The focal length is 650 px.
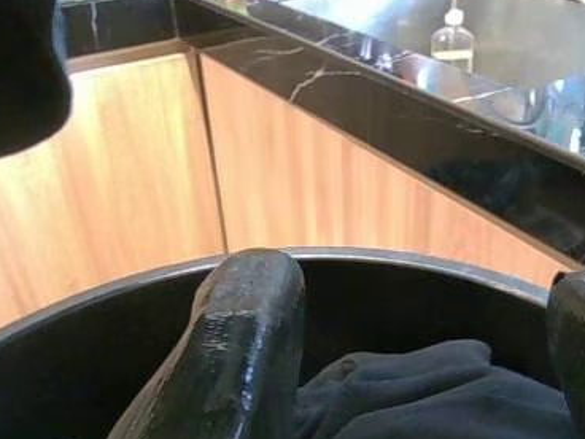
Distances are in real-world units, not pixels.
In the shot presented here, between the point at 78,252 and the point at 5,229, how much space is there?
140mm

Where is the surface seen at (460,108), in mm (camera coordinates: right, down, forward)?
(171, -113, 648)

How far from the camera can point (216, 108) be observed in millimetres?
1224

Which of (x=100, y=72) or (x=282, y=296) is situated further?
(x=100, y=72)

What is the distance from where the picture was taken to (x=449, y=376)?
0.213 m

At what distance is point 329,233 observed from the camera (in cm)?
101.4

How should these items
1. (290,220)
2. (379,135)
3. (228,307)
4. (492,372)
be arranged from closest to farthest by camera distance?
(228,307)
(492,372)
(379,135)
(290,220)

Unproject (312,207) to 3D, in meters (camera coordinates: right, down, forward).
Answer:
(0.033, -0.019, 1.035)

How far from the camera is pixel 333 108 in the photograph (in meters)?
0.870

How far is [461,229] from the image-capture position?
732 millimetres

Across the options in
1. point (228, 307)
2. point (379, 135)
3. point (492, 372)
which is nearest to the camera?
point (228, 307)

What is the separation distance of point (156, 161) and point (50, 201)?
0.202 metres

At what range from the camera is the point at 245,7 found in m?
1.023

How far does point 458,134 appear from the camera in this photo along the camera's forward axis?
26.24 inches

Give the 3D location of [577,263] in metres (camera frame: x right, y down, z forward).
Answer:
(0.263, 0.041, 0.573)

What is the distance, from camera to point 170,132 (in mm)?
1280

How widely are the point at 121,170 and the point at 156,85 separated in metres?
0.178

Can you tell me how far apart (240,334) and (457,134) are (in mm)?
631

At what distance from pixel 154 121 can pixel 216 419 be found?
123.1cm

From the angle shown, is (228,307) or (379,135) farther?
(379,135)

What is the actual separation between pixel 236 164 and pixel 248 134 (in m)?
0.123

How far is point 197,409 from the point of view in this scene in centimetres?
6.4

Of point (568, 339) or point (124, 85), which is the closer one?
point (568, 339)
